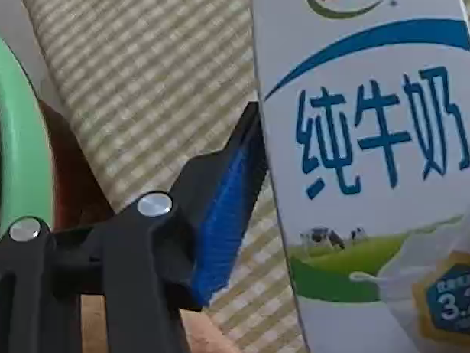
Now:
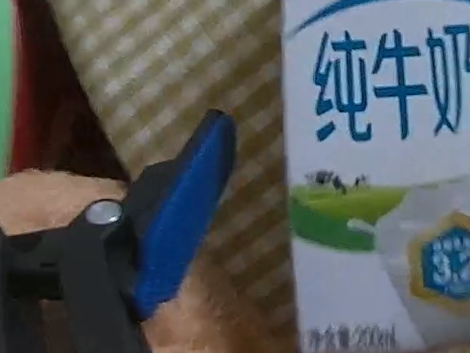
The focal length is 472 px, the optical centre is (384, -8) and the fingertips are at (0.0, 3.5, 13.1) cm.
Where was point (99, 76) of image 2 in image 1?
[120, 193]
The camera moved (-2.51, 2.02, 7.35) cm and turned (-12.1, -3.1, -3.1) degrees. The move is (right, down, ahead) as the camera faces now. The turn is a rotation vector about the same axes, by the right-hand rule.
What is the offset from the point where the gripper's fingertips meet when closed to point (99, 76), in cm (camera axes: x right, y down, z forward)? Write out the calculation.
In image 1: (120, 193)
Lens distortion: too large to triangulate
Estimated depth ≈ 14.0 cm
Right of the camera ≈ -9.9 cm
Down from the camera ≈ 2.9 cm
Offset = (right, down, depth) − fingertips = (-9.9, 2.9, 14.0) − (0.0, 3.5, 13.1) = (-9.9, -0.6, 0.9) cm
If I closed now, would that point be between the fingertips? no
